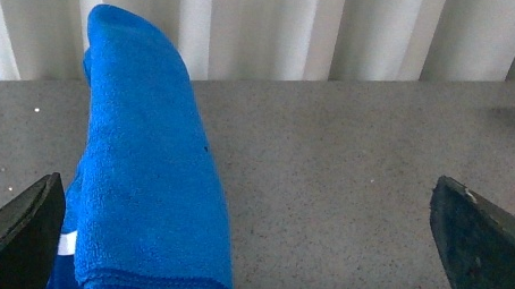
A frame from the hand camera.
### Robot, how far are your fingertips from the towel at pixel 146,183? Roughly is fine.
9 inches

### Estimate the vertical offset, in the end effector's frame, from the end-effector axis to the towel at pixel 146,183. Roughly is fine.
6 inches down

